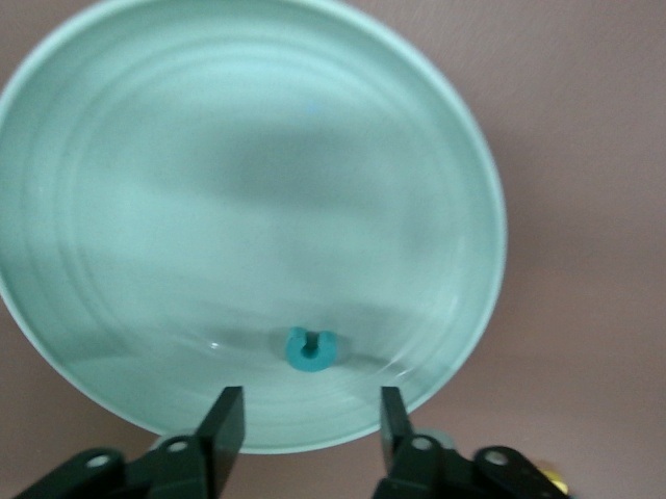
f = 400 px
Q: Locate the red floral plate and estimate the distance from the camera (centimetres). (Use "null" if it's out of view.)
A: null
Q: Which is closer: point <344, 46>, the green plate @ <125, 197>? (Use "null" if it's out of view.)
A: point <344, 46>
